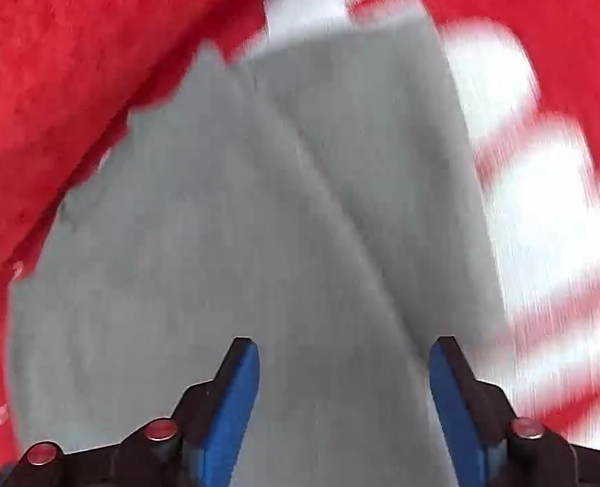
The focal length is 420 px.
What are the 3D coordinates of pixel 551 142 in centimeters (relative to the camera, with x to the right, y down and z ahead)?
(9.0, -3.7, 13.1)

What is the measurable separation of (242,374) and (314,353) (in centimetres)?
6.0

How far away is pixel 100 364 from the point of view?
0.823ft

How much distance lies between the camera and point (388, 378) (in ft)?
0.477

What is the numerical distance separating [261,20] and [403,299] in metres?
0.167

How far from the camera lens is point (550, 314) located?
12.5cm

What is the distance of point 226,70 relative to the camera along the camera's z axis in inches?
8.41

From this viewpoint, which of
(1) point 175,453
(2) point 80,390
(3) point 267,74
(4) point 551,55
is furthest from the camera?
(2) point 80,390

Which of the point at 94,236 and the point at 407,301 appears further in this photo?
the point at 94,236

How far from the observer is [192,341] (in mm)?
203

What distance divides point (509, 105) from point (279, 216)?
0.343 feet

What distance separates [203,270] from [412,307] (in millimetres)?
106

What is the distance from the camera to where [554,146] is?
0.427 ft

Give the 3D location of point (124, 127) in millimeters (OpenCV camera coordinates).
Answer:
(-125, -80, 272)

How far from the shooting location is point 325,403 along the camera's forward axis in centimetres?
15.8

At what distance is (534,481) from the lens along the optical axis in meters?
0.058

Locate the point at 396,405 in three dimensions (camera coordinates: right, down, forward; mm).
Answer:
(34, 59, 142)

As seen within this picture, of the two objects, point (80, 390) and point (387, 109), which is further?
point (80, 390)

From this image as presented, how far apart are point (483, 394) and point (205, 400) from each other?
0.065 metres

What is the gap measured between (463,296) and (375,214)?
4.5 cm

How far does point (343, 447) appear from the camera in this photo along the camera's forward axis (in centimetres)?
15.1

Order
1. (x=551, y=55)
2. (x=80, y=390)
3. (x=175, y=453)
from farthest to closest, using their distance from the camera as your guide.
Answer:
1. (x=80, y=390)
2. (x=551, y=55)
3. (x=175, y=453)

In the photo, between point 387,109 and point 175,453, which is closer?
point 175,453
